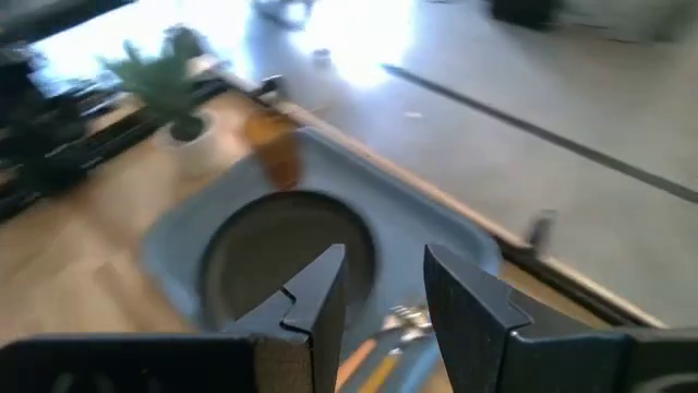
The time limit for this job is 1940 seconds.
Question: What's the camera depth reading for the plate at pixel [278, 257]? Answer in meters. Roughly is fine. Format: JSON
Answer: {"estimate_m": 0.5}

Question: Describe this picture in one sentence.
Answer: A blurry view past two dark gripper fingers shows a blue-grey tray holding a dark round plate, an amber cup and some utensils, with a small potted plant nearby.

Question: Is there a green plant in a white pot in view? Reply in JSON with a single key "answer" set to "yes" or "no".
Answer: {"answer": "yes"}

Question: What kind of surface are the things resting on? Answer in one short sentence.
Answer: They are on a light wooden tabletop.

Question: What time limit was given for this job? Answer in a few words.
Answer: 1940 seconds

